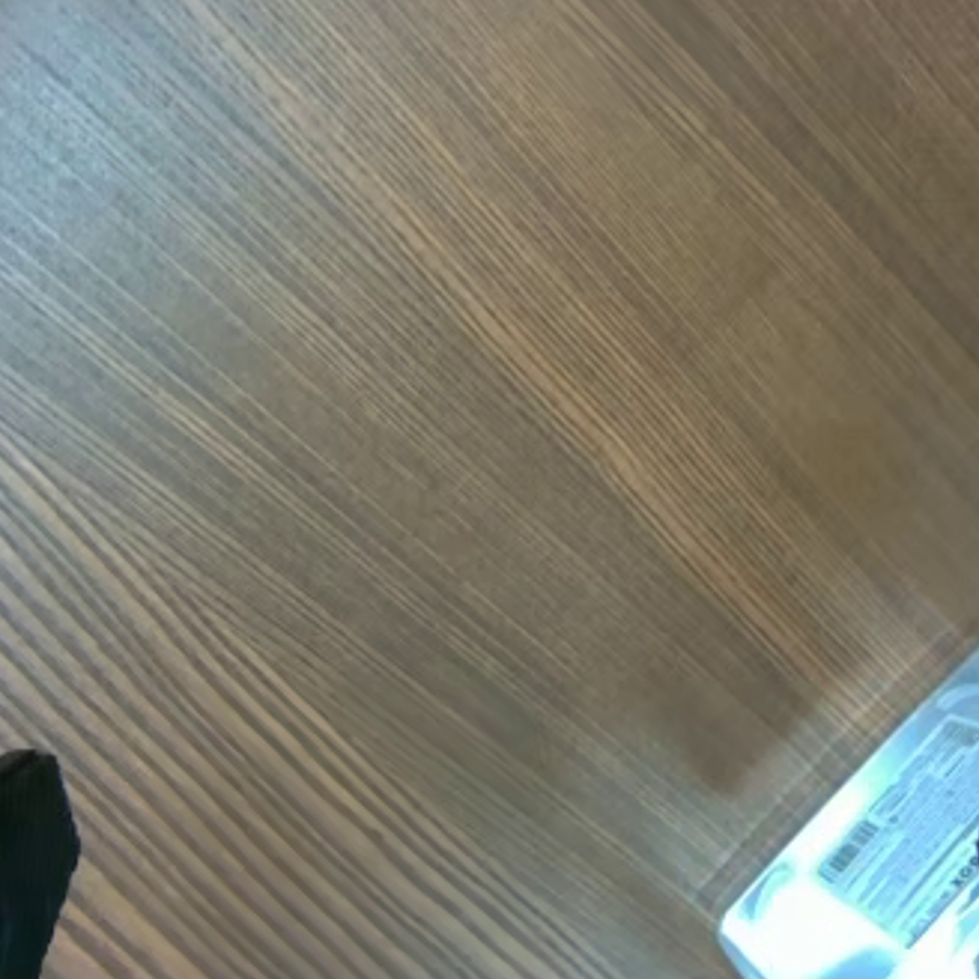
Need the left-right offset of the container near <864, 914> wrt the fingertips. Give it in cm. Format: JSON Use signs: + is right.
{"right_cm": 10.4}
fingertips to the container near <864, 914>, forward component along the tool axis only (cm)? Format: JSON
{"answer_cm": 13.9}
